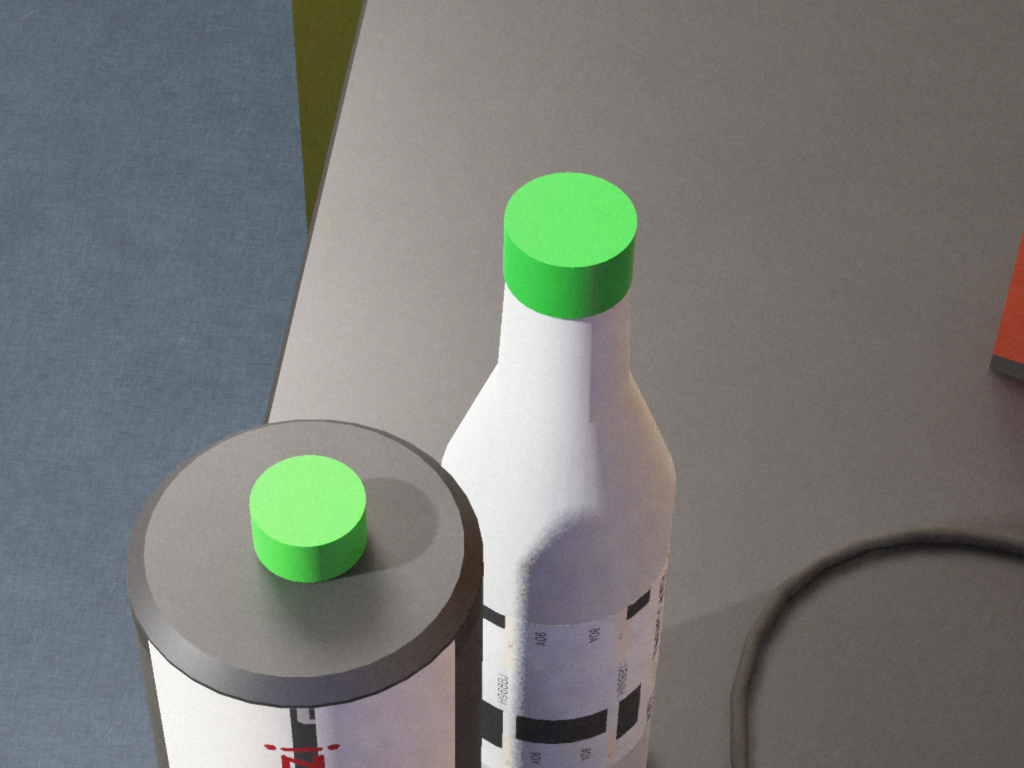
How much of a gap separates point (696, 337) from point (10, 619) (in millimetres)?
1030

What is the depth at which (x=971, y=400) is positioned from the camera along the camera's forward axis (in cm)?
82.1

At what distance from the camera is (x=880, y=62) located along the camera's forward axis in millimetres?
932

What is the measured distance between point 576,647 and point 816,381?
0.228 metres

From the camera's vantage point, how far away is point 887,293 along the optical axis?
2.799 ft

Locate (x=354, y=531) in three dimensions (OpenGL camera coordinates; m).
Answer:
(-0.032, -0.030, -0.492)

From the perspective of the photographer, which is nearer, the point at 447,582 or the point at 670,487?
the point at 447,582

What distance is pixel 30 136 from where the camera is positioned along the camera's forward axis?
2.086m

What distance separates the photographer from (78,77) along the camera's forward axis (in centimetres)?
213.6

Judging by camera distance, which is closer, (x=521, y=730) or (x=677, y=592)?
(x=521, y=730)

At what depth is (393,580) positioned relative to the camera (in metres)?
0.497

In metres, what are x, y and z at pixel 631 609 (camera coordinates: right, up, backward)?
(0.031, -0.058, -0.625)

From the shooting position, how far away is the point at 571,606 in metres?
0.613

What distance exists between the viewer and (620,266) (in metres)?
0.547

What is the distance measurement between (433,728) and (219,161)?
160.0 centimetres

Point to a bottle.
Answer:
(567, 492)

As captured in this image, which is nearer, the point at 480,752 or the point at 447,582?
the point at 447,582

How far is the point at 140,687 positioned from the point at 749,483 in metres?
1.002
